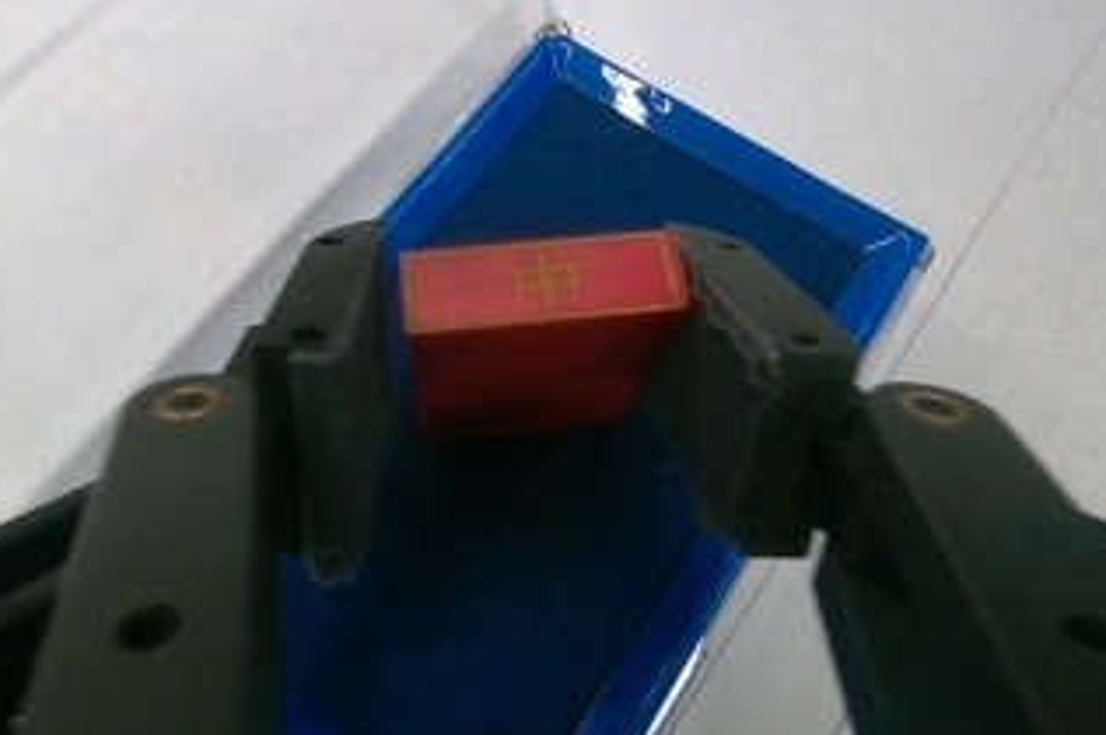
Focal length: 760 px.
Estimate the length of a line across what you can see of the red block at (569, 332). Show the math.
Real span ~ 3.1 cm
Edges: (412, 346), (681, 323)
Span in pixels = sqrt((681 - 412)**2 + (346 - 323)**2) = 270 px
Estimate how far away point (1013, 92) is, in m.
0.169
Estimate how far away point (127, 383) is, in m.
0.142
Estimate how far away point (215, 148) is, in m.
0.162
